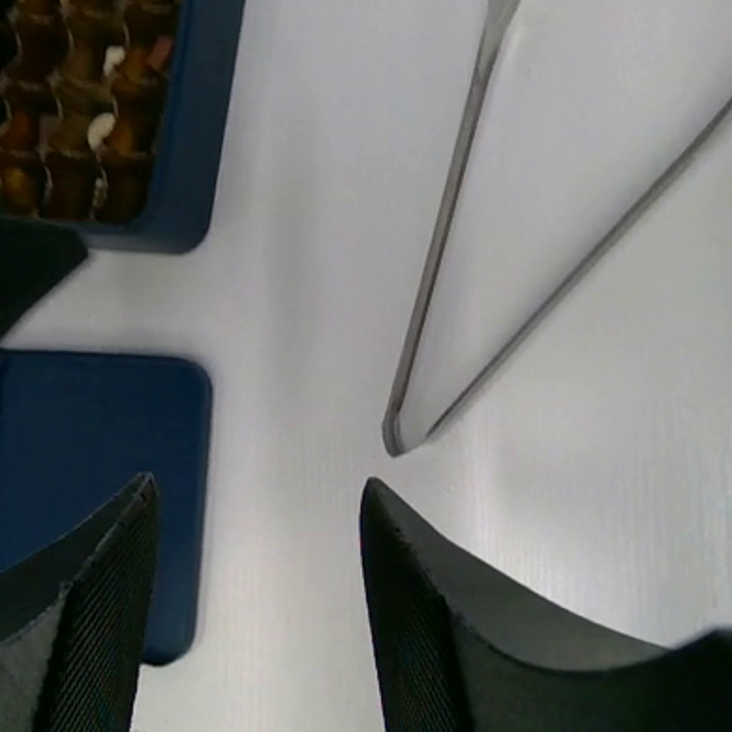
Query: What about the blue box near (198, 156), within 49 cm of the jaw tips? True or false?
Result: true
